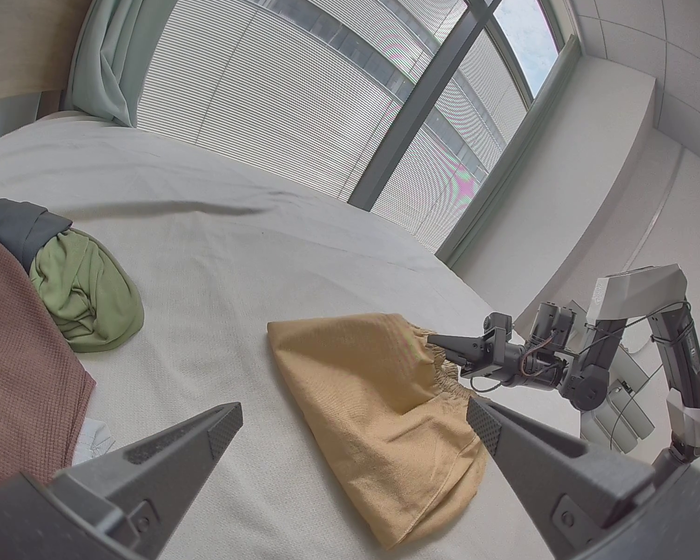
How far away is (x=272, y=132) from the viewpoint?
101.0cm

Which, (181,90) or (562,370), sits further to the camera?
(181,90)

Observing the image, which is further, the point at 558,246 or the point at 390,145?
the point at 558,246

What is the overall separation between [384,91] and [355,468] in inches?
61.43

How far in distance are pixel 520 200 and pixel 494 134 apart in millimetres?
581

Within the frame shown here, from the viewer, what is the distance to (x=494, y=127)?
151.9 centimetres

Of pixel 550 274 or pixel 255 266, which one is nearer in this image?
pixel 255 266

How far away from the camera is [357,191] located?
1.453 m

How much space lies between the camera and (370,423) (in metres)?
0.207

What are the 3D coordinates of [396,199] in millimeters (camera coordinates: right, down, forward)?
(309, -542, 1553)

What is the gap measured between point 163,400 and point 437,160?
1.793 metres

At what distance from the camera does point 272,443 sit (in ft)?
0.573

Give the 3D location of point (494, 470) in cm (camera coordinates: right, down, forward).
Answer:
(20.1, 26.4, 24.6)

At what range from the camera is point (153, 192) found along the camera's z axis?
14.47 inches

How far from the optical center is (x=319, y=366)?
9.46 inches

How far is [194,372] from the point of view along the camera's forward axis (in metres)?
0.187

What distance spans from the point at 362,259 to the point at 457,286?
59.8 cm

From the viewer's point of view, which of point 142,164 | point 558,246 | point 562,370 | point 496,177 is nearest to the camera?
point 562,370

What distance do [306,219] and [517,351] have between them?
1.976ft

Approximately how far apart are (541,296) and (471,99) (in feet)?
5.199

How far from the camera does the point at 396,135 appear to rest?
4.205ft

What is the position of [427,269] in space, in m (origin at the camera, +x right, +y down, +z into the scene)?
(0.321, -0.043, 0.973)

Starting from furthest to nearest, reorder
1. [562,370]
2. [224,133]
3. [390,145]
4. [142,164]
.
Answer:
1. [390,145]
2. [224,133]
3. [142,164]
4. [562,370]
